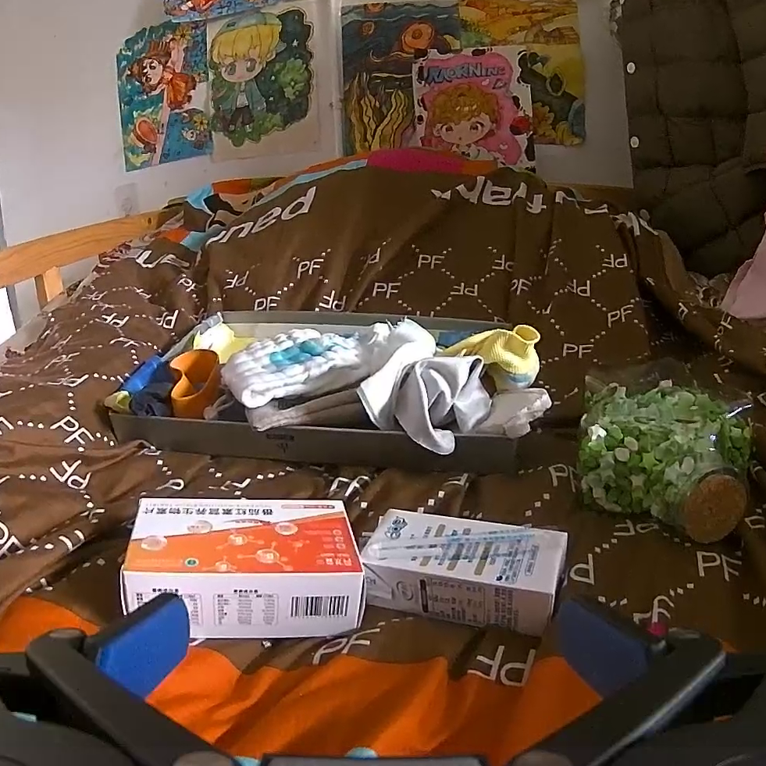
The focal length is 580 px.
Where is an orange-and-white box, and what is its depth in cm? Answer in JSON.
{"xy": [242, 560], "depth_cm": 29.0}
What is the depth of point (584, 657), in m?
0.111
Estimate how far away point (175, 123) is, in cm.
115.0
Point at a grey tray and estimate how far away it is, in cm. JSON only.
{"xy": [335, 446], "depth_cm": 43.8}
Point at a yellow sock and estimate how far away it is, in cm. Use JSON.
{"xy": [504, 353], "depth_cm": 43.4}
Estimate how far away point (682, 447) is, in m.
0.334
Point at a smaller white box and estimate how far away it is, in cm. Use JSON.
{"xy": [468, 568], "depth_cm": 30.6}
